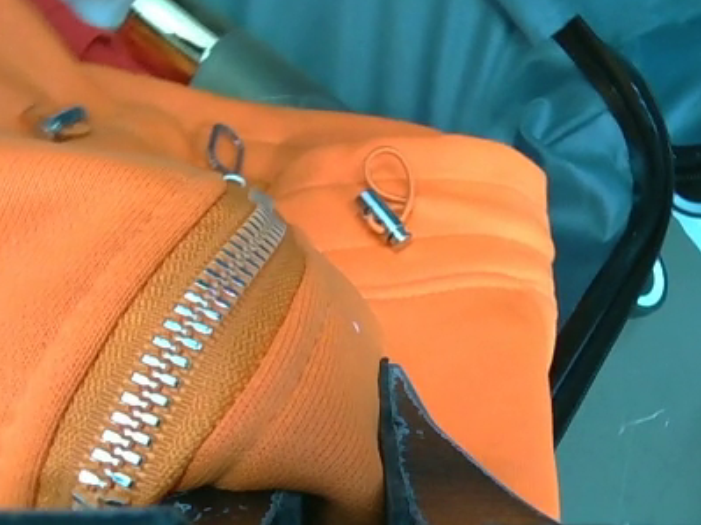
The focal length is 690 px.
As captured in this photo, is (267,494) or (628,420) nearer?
(267,494)

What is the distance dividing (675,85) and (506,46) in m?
0.093

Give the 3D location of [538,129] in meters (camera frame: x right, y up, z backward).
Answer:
(0.091, 0.065, -0.333)

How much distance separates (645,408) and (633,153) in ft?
0.575

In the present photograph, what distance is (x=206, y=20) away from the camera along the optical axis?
12.08 inches

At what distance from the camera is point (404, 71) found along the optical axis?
326 mm

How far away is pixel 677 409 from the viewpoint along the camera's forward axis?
0.421m

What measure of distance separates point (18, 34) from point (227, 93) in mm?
83

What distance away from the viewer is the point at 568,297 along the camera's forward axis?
289mm

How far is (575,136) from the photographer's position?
12.84 inches

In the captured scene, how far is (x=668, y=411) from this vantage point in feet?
1.371

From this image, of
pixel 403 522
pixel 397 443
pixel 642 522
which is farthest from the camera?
pixel 642 522

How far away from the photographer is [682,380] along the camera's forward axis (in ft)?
1.411

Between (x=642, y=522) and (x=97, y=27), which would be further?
(x=642, y=522)

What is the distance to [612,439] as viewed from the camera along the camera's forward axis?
392mm

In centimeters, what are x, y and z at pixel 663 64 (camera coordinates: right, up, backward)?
(16.4, 10.4, -35.8)

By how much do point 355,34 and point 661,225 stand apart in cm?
16.3

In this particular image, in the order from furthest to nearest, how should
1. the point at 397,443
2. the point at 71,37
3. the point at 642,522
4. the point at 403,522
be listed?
the point at 642,522
the point at 71,37
the point at 397,443
the point at 403,522

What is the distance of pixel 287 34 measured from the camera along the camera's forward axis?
1.070ft

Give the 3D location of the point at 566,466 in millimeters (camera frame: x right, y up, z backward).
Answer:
(120, -113, -373)

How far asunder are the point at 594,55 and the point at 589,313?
12.3 centimetres

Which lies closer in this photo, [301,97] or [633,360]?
[301,97]

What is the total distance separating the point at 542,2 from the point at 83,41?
19.8 centimetres
